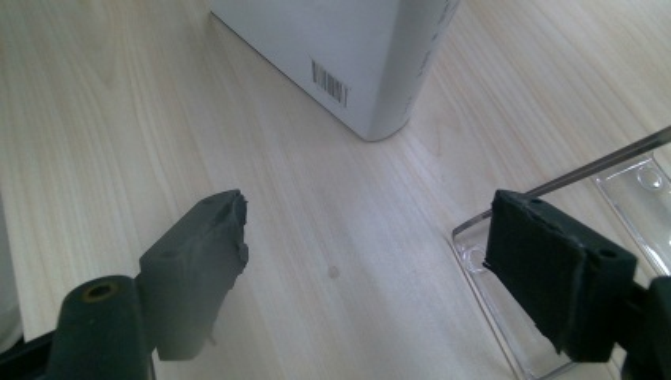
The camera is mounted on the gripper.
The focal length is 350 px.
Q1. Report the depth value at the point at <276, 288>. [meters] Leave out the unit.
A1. 0.180

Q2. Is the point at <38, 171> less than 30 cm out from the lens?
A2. Yes.

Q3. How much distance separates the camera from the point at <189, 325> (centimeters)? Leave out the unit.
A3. 6.7

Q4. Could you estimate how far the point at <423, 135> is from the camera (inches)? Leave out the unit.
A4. 8.4

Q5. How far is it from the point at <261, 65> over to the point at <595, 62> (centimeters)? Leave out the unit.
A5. 22.8

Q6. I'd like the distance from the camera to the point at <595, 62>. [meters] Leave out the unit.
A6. 0.235

